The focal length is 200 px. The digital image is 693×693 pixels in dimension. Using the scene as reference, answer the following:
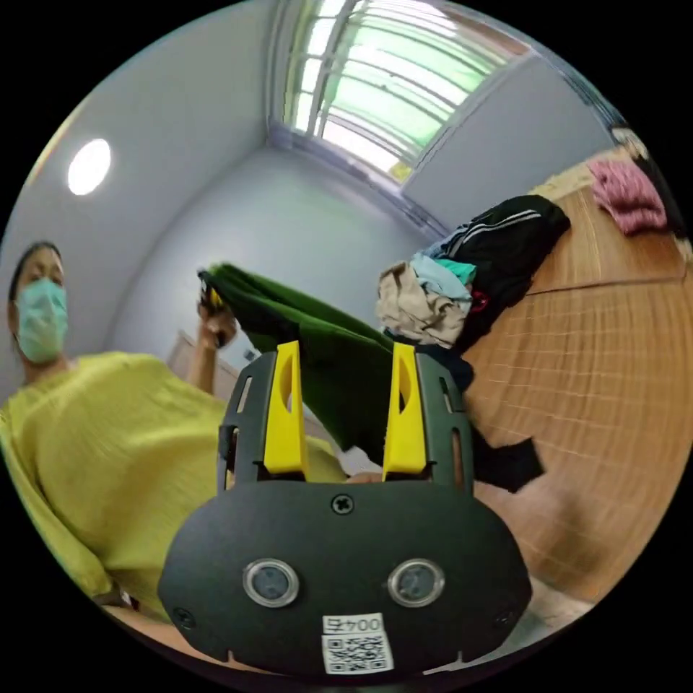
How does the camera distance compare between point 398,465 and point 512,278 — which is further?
point 512,278

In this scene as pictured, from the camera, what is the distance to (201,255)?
1750mm

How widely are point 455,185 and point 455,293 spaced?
6.770 ft

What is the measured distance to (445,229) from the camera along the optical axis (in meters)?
2.26

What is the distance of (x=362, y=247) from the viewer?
2262mm

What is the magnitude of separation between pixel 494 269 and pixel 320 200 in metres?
2.38

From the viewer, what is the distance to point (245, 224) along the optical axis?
1.89 meters

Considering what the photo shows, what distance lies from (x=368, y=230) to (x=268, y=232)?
1228mm

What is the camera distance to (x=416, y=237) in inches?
98.27

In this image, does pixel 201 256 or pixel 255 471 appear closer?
pixel 255 471

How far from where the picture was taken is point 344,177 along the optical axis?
2246mm

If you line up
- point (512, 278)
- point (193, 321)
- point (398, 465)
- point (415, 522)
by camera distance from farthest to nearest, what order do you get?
point (193, 321) → point (512, 278) → point (398, 465) → point (415, 522)

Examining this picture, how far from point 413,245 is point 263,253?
1954 mm

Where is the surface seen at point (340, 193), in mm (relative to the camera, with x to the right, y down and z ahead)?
(-43, -2115, 2225)

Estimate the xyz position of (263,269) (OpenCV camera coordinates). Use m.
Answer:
(-0.850, -0.867, 1.934)

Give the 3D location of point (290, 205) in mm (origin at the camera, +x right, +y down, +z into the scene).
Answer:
(-649, -1789, 2042)

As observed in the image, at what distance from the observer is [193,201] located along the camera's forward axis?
1680 millimetres

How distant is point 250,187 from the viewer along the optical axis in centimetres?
190.2

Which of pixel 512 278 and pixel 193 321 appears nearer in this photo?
pixel 512 278

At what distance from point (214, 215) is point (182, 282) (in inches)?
35.47

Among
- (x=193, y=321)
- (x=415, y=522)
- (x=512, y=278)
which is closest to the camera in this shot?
(x=415, y=522)

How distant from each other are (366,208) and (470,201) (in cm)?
133.8

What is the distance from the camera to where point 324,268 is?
211.8 cm
